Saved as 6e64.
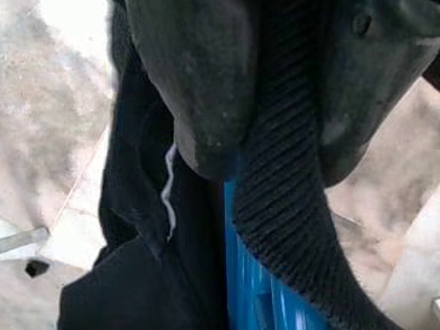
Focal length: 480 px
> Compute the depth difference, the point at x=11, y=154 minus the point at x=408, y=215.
Estimated -201 millimeters.
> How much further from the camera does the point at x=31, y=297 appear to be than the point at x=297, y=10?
Depth difference is 899 millimeters.
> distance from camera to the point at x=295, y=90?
63 millimeters from the camera.
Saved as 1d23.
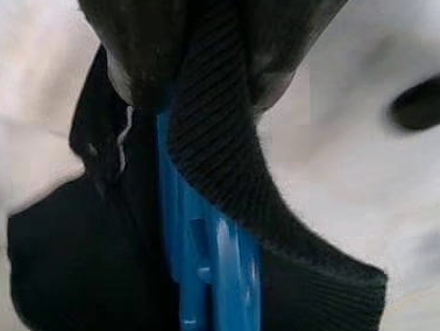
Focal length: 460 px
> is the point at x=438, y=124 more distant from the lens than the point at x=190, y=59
Yes.
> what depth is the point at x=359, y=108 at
740 millimeters from the camera.
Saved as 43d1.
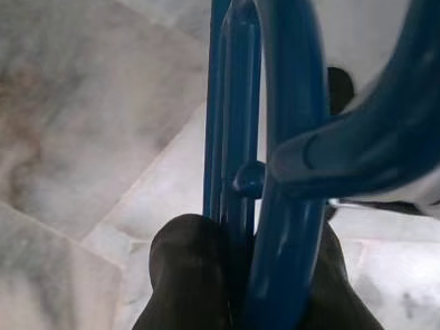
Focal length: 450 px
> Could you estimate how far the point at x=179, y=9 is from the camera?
About 574 millimeters from the camera.
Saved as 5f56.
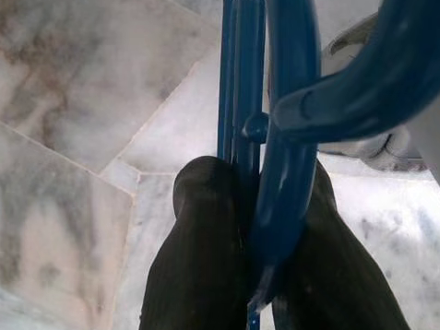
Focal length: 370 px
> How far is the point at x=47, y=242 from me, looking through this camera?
Its depth is about 669 millimeters.
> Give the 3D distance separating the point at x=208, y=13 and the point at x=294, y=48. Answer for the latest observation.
~539 millimeters
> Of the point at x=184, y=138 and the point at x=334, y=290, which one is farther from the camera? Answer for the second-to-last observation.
The more distant is the point at x=184, y=138.
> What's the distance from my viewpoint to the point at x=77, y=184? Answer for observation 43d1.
I'd say 605 millimeters.
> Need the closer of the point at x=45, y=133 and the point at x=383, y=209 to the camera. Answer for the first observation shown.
The point at x=45, y=133 is closest.
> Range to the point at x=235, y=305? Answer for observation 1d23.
The point at x=235, y=305 sits about 96 millimeters away.
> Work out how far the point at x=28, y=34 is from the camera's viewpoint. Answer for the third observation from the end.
Maybe 768 millimeters.
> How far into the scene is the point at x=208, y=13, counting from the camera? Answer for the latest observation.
Close to 558 millimeters.
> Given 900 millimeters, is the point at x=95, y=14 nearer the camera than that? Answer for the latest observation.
Yes.
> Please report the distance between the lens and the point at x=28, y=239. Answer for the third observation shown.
It's about 615 millimeters away.
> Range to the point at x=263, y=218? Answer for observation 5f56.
I'd say 66 millimeters.
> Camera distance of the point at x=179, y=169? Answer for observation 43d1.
Roughly 599 millimeters from the viewpoint.
